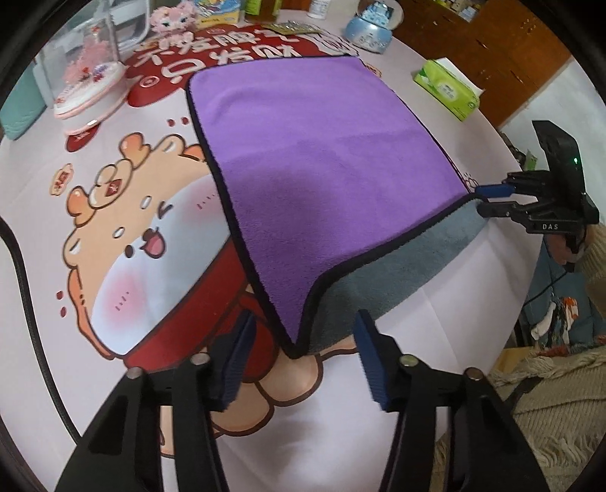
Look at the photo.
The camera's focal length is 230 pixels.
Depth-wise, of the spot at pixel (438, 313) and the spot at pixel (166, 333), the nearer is the spot at pixel (166, 333).
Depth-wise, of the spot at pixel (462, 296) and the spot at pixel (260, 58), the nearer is the spot at pixel (462, 296).
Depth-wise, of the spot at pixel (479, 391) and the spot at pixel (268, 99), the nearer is the spot at pixel (479, 391).
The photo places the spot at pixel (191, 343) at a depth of 0.131 m.
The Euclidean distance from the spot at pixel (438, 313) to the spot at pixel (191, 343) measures 0.201 m.
